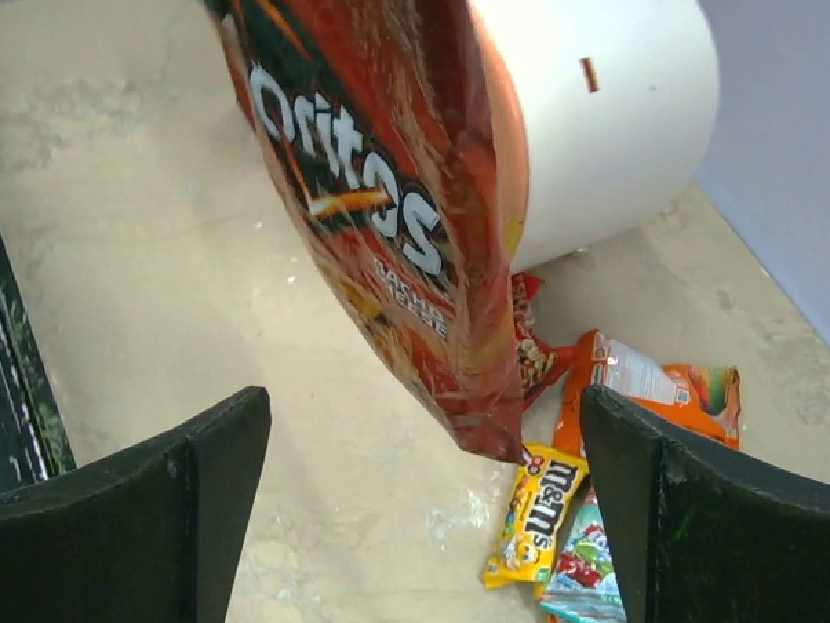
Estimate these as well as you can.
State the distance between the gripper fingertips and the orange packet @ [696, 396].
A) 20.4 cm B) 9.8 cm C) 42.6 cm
C) 42.6 cm

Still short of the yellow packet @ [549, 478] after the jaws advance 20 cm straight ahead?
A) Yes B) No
B) No

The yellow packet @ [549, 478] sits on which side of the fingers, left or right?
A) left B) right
B) right

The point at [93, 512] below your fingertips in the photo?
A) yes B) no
A) yes

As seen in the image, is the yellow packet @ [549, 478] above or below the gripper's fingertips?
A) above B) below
B) below

